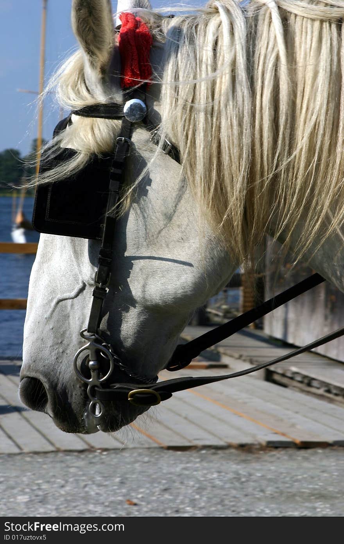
camera range to the red tassel	1.50m
the harness strap at (110, 226) distance from lens	1.53m
sensor-to-brass buckle distance	1.60m
measured depth of the point at (225, 214)	1.50m
